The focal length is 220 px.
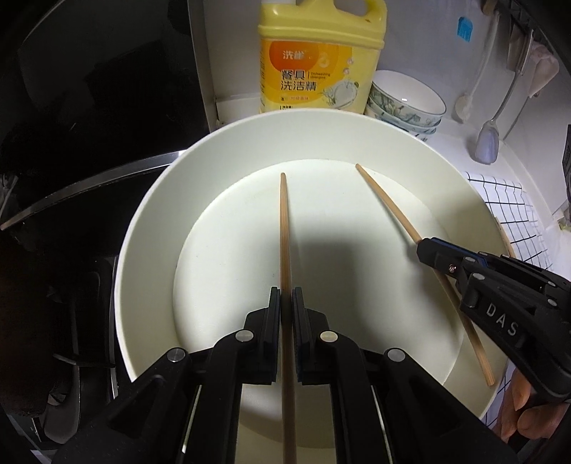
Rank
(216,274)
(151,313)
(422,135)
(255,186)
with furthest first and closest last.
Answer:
(422,135) > (255,186) > (216,274) > (151,313)

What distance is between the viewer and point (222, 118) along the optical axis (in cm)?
28.8

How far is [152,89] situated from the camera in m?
0.17

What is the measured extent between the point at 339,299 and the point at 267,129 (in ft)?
0.51

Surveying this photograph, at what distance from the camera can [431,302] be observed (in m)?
0.15

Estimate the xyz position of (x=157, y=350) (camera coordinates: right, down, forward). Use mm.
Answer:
(-77, 67, 103)

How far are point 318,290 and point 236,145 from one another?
0.448 ft

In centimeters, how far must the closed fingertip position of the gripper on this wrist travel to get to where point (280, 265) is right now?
3.1

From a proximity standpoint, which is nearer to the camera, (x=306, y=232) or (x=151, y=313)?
(x=151, y=313)

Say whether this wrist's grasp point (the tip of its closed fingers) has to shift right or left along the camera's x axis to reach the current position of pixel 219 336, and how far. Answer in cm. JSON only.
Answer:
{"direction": "left", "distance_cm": 4.6}

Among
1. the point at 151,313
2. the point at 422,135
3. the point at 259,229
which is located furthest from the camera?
the point at 422,135

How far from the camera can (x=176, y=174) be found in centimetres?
14.0

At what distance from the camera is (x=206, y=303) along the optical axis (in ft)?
0.48

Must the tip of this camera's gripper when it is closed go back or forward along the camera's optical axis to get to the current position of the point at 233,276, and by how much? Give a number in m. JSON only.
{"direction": "forward", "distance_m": 0.029}

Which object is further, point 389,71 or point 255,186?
point 389,71

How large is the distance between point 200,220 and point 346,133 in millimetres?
162

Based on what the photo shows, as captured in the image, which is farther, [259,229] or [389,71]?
[389,71]

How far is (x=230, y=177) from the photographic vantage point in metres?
0.19

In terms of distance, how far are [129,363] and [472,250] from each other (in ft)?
0.90

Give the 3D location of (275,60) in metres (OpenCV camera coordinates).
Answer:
(-0.010, -0.177, 0.164)

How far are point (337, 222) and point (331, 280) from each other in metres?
0.05

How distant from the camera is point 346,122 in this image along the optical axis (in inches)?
7.29

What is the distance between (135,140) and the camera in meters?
0.21

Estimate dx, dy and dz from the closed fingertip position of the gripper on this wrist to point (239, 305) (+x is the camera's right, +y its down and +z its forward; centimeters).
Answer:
(-3.3, 1.3, 1.9)

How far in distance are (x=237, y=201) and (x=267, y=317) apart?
0.13 m

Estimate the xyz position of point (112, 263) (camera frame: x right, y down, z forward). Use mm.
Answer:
(-187, 27, 182)

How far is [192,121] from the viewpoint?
21.9 centimetres
